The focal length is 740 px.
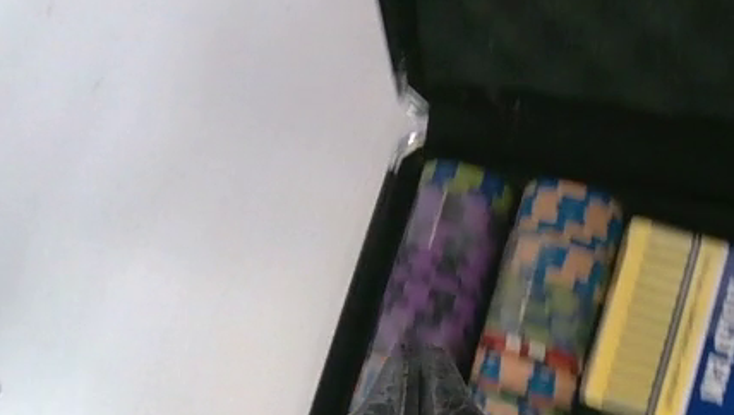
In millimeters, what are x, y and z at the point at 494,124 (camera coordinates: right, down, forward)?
(50, -32, 290)

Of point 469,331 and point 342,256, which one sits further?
point 342,256

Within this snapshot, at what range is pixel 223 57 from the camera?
0.409 meters

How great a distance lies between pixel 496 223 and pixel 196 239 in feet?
0.552

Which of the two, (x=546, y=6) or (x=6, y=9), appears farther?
(x=6, y=9)

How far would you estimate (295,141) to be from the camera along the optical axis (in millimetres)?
375

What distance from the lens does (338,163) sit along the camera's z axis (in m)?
0.361

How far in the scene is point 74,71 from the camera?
1.477 ft

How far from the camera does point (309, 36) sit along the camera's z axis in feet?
1.283

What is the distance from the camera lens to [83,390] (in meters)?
0.382

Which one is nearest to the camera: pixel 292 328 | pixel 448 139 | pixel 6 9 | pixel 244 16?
pixel 448 139

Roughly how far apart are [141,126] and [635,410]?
11.71 inches

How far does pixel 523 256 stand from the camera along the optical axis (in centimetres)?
26.4

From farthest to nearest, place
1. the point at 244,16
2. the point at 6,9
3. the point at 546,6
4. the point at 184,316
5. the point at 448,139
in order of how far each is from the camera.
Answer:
the point at 6,9, the point at 244,16, the point at 184,316, the point at 448,139, the point at 546,6

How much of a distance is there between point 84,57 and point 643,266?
0.341m

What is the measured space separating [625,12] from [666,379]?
0.416ft

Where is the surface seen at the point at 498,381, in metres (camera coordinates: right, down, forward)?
(0.046, 0.061, 0.254)

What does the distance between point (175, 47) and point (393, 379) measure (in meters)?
0.344

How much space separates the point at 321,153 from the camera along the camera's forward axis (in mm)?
367

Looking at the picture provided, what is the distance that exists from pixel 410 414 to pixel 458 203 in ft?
0.605

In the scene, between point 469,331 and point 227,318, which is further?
point 227,318

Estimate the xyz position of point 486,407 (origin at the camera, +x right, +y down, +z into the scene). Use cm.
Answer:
(4.2, 7.0, 25.3)

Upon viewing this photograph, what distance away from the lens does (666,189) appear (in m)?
0.261
